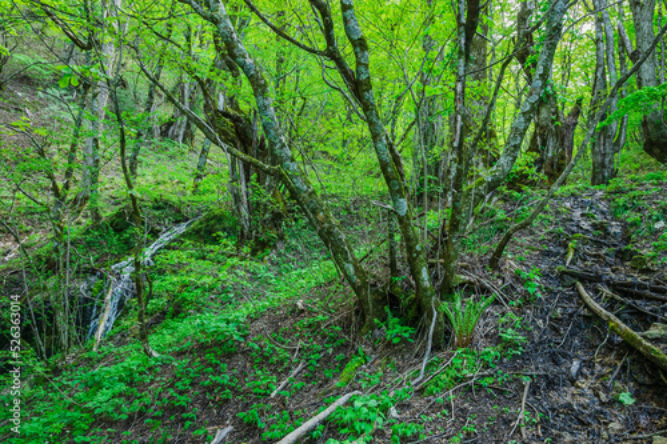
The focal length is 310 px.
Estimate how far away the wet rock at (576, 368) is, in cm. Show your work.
Opposite edges: (578, 359), (571, 379)
Real span: about 18.7 cm
Span in the image = sqrt((578 - 571)^2 + (379 - 359)^2) = 21 px
Depth = focal length * real span / span in the image = 310 * 18.7 / 21 = 276.0 cm
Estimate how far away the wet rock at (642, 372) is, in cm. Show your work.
Opposite edges: (630, 363), (656, 383)
Real span: about 24.8 cm
Span in the image = sqrt((656 - 630)^2 + (383 - 363)^2) = 33 px
Depth = focal length * real span / span in the image = 310 * 24.8 / 33 = 233.0 cm
